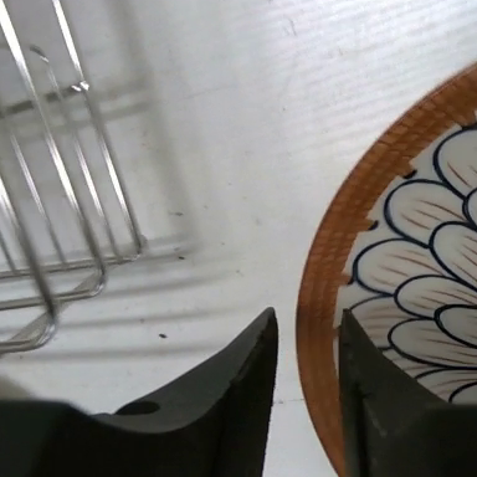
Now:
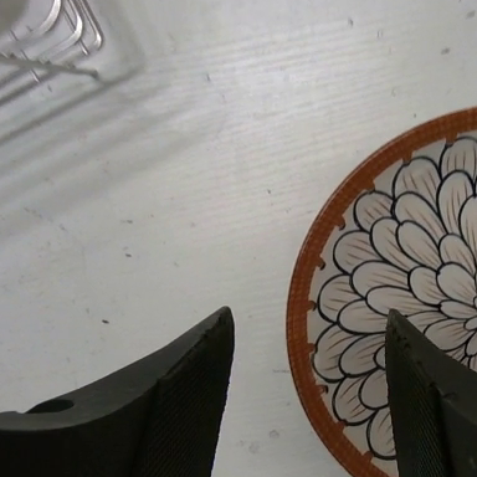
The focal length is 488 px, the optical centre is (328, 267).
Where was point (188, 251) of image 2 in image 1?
[254, 256]
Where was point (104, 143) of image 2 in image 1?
[138, 106]
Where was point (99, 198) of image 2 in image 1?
[140, 181]
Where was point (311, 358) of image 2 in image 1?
moved
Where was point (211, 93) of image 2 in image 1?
[275, 21]
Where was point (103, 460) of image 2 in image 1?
on the gripper
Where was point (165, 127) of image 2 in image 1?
[213, 79]
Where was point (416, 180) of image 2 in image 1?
moved
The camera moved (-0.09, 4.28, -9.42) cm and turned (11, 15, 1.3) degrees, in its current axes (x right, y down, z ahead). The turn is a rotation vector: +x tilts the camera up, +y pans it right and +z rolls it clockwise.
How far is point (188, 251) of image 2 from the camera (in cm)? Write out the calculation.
Same point in image 1: (254, 256)
Lens distortion: small
With the camera's turn undone = (254, 256) rotated by (-11, -15, -1.3) degrees = (113, 357)
Disparity in y = 357 - 251 = 106 px
Pixels from centre = 357 - 267 = 90 px
Depth = (focal length · move down - pixels from centre · move ahead) / disparity = (488 · 4.28 - 90 · (-9.42)) / 106 = (2088.64 - (-847.8)) / 106 = 2936.44 / 106 = 27.7 cm
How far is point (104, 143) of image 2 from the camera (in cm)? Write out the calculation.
Same point in image 1: (138, 106)
Lens distortion: small
With the camera's turn undone = (138, 106) rotated by (-11, -15, -1.3) degrees = (-20, 195)
Disparity in x = -20 - 104 = -124 px
Pixels from centre = -20 - 328 = -348 px
Depth = (focal length · move right - pixels from centre · move ahead) / disparity = (488 · (-0.09) - (-348) · (-9.42)) / (-124) = (-43.92 - 3278.16) / (-124) = -3322.08 / (-124) = 26.8 cm
